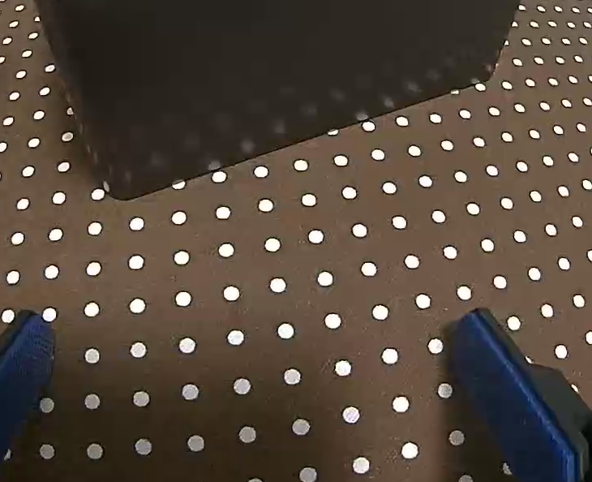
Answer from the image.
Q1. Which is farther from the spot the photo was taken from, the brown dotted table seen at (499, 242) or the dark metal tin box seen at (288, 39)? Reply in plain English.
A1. Given the brown dotted table seen at (499, 242) and the dark metal tin box seen at (288, 39), the farther one from the lens is the brown dotted table.

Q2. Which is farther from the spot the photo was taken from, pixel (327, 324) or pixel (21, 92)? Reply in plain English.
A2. Given pixel (327, 324) and pixel (21, 92), the farther one from the lens is pixel (21, 92).

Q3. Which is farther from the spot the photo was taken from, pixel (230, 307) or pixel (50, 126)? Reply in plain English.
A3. Given pixel (230, 307) and pixel (50, 126), the farther one from the lens is pixel (50, 126).

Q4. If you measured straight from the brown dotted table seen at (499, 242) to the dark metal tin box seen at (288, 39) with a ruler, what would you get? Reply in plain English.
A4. From the brown dotted table seen at (499, 242) to the dark metal tin box seen at (288, 39) it is 0.080 m.

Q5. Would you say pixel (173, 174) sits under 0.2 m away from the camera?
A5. yes

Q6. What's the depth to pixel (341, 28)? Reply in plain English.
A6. The distance between the lens and pixel (341, 28) is 0.115 m.

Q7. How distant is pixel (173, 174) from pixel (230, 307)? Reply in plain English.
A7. Taking depth into account, pixel (230, 307) and pixel (173, 174) are 0.041 m apart.

